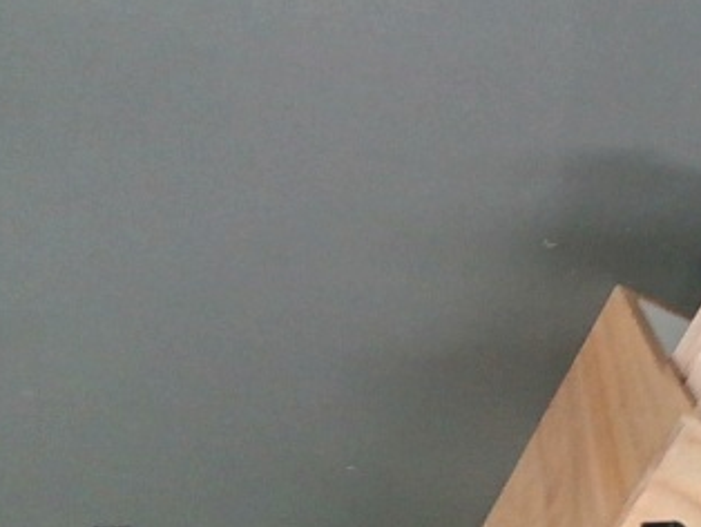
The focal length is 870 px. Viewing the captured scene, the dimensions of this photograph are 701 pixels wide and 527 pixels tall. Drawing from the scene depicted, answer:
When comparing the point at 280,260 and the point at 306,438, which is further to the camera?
the point at 306,438

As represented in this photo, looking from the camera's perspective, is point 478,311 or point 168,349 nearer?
point 478,311

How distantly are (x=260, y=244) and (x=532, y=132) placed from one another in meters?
0.206

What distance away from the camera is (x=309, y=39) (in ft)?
1.886

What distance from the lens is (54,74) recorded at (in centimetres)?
60.9

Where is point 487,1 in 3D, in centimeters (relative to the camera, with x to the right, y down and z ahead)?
(8.9, -16.9, 55.0)

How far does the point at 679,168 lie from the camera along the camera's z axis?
0.562 m

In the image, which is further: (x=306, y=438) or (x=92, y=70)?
(x=306, y=438)

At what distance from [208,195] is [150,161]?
0.046m

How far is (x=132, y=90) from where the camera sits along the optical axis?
1.981 feet

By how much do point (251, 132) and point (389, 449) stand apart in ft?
0.841

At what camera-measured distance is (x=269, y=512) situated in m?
0.691

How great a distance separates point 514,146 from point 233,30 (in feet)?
0.662

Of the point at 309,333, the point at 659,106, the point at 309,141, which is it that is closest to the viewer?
the point at 659,106

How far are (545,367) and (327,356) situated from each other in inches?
6.30

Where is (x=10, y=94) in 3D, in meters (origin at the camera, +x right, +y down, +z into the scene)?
(-0.231, -0.116, 0.618)

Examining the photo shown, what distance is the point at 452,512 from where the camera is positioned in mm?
667

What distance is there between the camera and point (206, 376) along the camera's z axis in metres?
0.662

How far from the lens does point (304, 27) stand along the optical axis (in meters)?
0.573

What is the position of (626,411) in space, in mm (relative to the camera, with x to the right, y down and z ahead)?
(153, 83, 468)

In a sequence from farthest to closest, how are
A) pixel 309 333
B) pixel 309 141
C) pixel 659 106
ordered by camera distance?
1. pixel 309 333
2. pixel 309 141
3. pixel 659 106

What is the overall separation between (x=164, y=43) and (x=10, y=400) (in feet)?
0.997

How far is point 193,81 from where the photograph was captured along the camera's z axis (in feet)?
1.952
